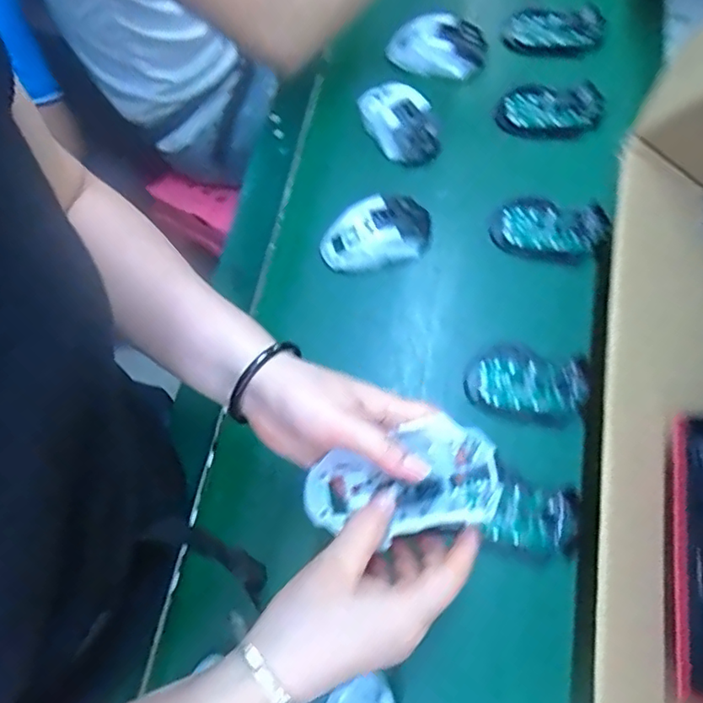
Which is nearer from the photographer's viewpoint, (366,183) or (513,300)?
(513,300)

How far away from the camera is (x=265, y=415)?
0.358 m

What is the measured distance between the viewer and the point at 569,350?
1.792ft

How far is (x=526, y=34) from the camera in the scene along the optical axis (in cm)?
71.4

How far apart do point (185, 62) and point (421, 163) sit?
37.1 centimetres

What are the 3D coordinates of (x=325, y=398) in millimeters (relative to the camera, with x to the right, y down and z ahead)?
(-15, 27, 338)

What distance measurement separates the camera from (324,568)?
0.299m

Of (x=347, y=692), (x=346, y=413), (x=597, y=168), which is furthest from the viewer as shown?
(x=597, y=168)

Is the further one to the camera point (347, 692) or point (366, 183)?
point (366, 183)

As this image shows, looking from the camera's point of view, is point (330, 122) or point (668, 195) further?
point (330, 122)

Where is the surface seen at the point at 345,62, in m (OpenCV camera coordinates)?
(-0.008, -0.370, 0.740)

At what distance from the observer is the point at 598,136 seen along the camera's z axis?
0.652 m

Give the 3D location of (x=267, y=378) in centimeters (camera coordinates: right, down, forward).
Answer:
(-5.1, 1.6, 35.1)

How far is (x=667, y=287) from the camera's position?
0.533 m

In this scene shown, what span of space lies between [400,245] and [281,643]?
16.01 inches

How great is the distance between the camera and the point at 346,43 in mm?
760

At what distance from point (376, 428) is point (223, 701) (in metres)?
0.157

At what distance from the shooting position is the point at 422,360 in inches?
22.06

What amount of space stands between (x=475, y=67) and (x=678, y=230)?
317mm

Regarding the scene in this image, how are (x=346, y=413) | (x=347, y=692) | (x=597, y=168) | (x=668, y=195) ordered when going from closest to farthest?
(x=346, y=413) < (x=347, y=692) < (x=668, y=195) < (x=597, y=168)

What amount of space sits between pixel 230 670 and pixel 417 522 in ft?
0.411

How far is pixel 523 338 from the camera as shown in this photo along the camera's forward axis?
22.04 inches

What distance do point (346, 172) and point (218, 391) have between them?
394 mm
